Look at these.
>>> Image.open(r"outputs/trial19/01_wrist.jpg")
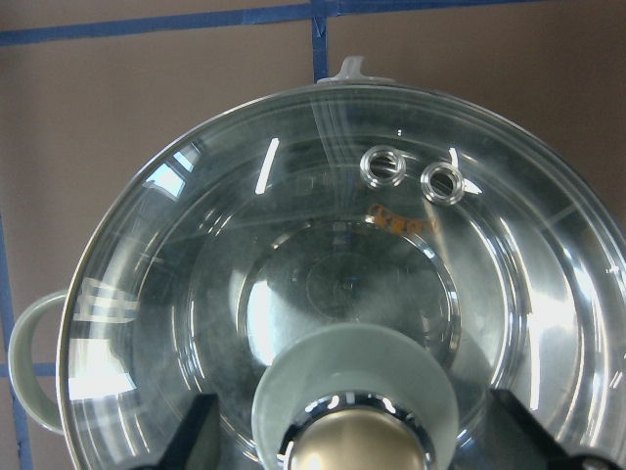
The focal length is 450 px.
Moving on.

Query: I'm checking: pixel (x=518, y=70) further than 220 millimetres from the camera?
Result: yes
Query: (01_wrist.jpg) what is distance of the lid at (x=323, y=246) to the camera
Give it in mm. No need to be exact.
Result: 274 millimetres
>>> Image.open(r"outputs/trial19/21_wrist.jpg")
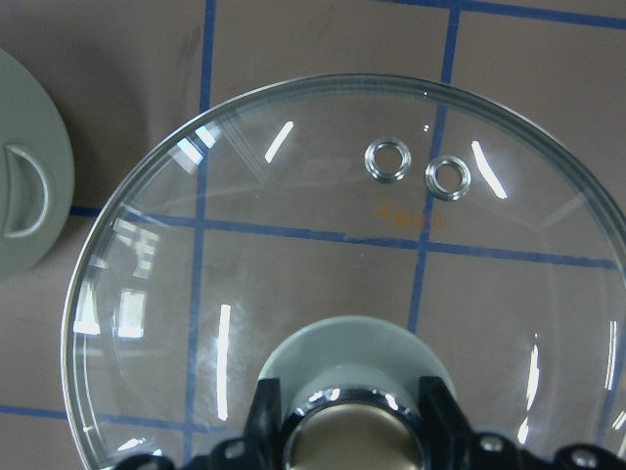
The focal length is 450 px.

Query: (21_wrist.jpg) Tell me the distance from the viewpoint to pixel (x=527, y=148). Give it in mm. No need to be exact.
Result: 190 millimetres
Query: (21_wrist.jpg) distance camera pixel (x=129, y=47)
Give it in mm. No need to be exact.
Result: 444 millimetres
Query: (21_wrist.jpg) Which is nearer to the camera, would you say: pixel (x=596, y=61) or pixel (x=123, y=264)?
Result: pixel (x=123, y=264)
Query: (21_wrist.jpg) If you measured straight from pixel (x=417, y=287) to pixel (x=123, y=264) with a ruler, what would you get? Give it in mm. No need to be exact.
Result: 339 millimetres
